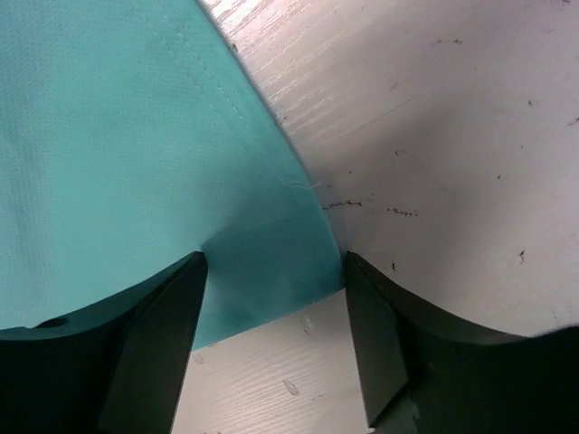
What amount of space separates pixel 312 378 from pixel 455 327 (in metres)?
0.125

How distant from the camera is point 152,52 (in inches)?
4.41

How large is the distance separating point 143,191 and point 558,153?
0.149 m

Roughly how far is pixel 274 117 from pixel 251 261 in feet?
0.198

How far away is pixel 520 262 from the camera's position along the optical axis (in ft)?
0.457

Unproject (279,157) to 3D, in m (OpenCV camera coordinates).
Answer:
(-0.004, -0.023, 0.126)

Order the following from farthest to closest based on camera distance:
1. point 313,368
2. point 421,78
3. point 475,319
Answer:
1. point 313,368
2. point 475,319
3. point 421,78

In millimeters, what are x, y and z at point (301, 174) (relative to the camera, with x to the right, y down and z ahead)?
(4, -17, 128)

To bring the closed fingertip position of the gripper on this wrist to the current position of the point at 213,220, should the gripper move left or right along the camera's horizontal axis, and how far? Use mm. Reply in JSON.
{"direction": "left", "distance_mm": 24}

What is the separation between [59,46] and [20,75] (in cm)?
1.9

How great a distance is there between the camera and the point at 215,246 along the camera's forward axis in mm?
146

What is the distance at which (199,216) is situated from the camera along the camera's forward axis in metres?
0.140

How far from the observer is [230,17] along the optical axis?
10.5 centimetres

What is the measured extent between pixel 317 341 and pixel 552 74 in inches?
5.38

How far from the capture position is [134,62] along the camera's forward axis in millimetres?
114

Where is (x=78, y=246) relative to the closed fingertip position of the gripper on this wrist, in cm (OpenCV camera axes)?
(-8.6, -0.6, 0.3)

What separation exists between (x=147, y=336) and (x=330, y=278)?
8.0cm

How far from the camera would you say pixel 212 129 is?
0.123 metres

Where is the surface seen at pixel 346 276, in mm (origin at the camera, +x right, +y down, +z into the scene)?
(23, 22, 145)

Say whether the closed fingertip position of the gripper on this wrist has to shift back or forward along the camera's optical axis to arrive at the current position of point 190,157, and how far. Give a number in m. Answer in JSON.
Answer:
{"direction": "back", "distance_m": 0.021}

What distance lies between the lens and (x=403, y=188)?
0.128 meters

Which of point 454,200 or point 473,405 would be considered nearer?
point 473,405

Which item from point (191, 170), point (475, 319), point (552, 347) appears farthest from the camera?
point (475, 319)

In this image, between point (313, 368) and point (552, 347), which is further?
point (313, 368)

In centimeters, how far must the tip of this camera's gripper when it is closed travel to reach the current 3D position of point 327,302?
3.0

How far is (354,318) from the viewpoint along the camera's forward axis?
13.3 cm

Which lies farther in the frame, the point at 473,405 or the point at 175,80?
the point at 175,80
